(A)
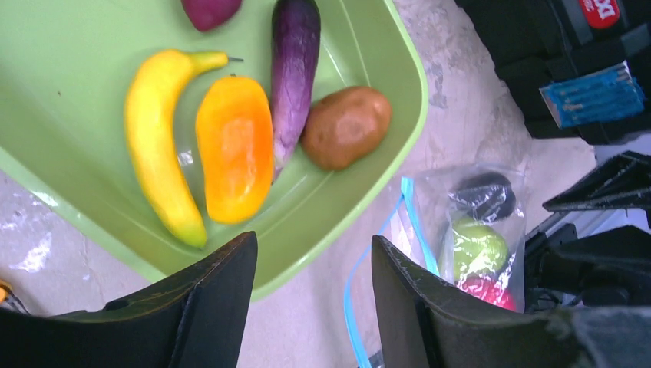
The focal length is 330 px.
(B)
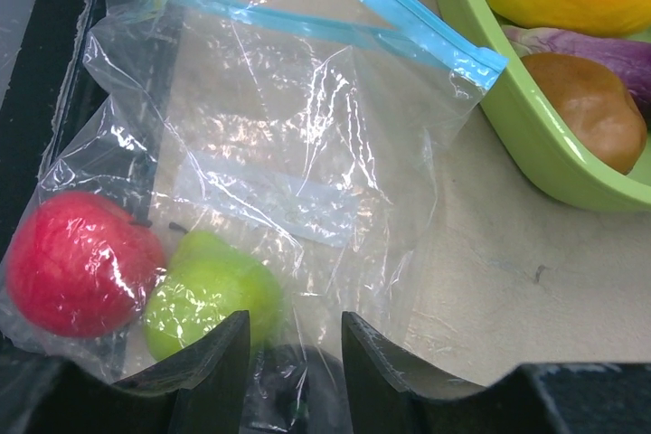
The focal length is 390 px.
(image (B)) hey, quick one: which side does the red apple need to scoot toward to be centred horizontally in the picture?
Right.

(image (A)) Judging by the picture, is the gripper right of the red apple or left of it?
Left.

